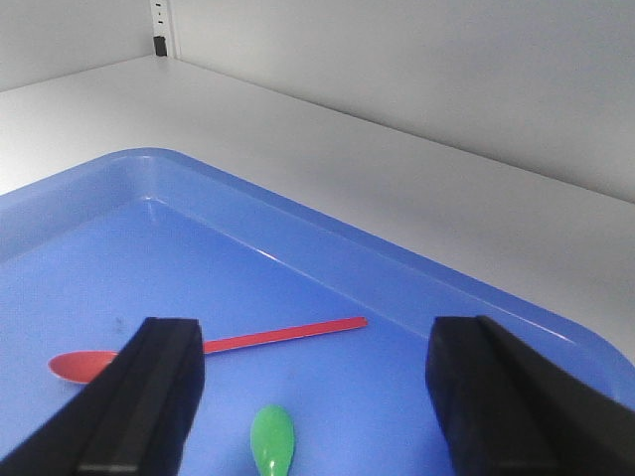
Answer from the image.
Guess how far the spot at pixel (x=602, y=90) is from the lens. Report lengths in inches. 14.0 in.
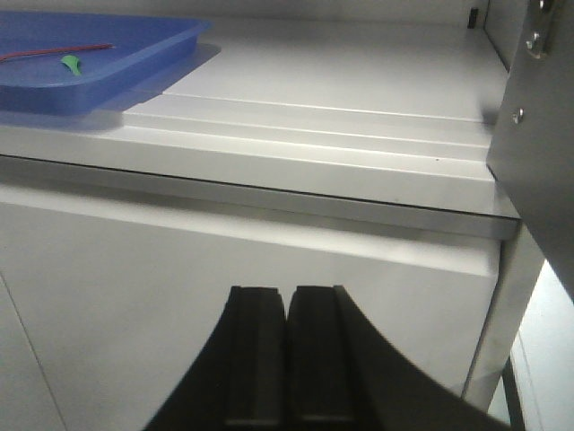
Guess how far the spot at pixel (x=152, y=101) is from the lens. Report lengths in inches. 13.3 in.
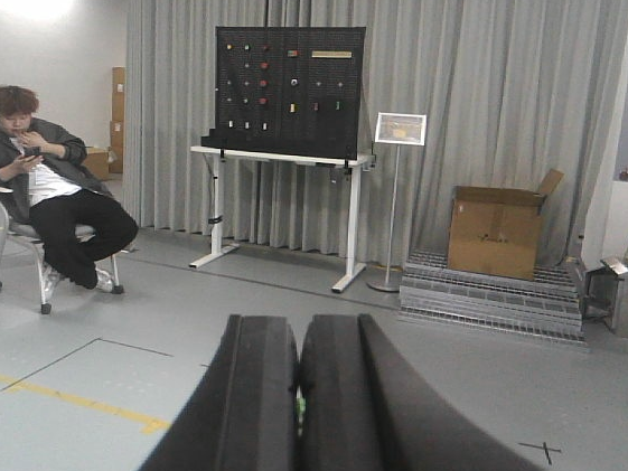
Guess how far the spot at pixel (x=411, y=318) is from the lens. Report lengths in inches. 123.1 in.
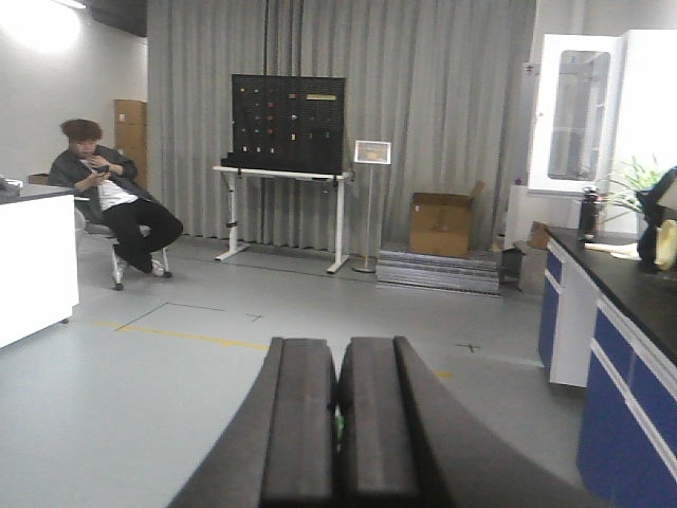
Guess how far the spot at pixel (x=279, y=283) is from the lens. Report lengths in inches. 159.9 in.
